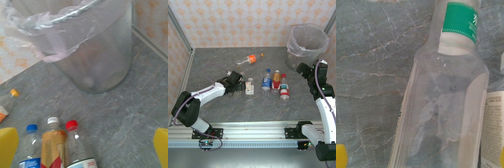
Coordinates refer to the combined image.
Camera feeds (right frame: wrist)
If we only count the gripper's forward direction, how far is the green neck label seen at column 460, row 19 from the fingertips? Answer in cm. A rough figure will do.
Around 6 cm forward.
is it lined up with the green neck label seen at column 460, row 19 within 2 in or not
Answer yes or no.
no
